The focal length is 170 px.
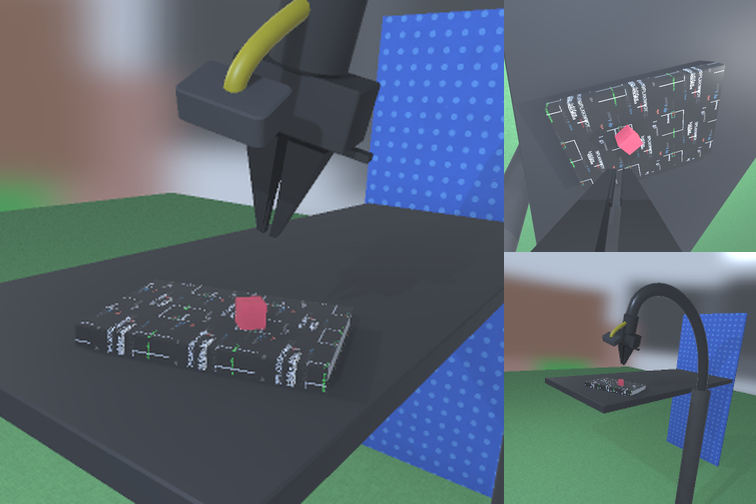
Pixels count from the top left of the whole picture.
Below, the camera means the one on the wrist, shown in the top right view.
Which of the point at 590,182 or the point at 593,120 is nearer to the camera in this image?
the point at 593,120

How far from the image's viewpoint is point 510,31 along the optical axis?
0.17 metres

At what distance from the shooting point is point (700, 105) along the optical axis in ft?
0.83

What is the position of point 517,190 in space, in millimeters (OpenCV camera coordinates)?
(-304, 175, 450)

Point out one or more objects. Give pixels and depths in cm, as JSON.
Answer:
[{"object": "book", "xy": [650, 111], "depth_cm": 23.5}, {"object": "block", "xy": [628, 140], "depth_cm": 21.9}]

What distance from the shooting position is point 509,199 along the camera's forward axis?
1.382ft

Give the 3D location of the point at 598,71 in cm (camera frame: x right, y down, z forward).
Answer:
(-4.1, -6.9, 20.9)

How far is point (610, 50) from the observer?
20.1cm

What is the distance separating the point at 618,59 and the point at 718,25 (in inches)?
5.55

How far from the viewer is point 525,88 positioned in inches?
7.79

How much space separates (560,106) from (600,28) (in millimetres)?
101

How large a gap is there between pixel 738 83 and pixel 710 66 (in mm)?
85

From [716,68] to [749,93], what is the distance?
0.12 m

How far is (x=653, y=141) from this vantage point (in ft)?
0.87

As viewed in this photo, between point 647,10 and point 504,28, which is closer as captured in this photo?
point 504,28

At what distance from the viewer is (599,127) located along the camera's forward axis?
0.23 metres

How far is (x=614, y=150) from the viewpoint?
254mm
